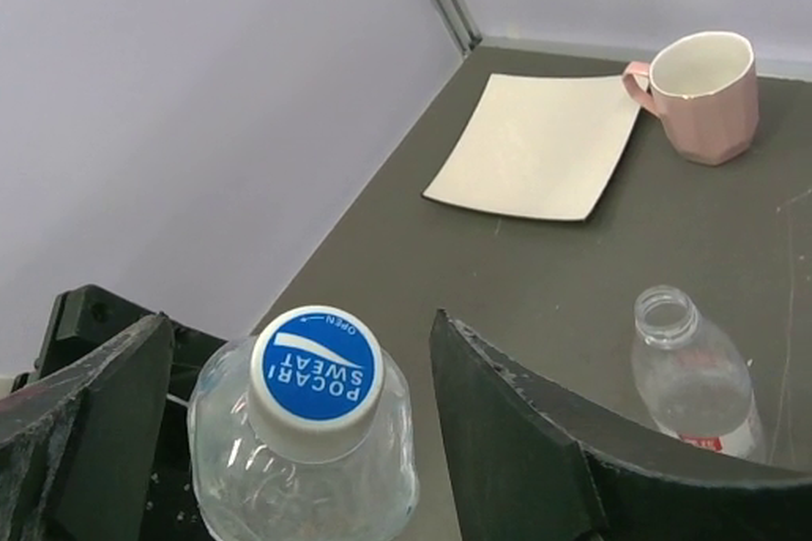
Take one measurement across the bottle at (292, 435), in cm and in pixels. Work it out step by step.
Actual size ≈ 6.5 cm
Edges: (191, 447), (410, 423)
Size in the image = √((410 − 191)² + (447 − 423)²) = 220 px
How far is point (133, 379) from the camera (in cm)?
11.5
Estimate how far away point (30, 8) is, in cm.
62.3
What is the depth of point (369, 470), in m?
0.166
